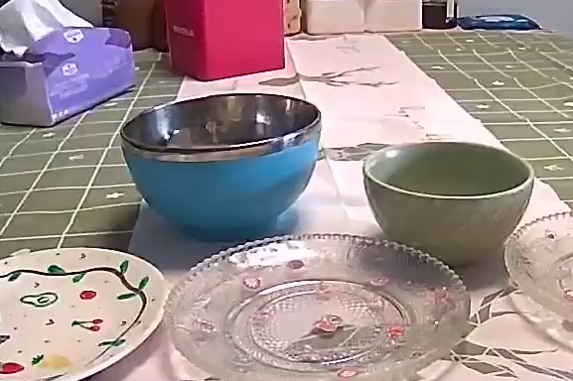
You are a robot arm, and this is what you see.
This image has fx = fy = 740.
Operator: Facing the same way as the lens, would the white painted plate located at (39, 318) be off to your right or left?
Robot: left
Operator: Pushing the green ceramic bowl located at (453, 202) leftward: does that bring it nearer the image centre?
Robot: yes
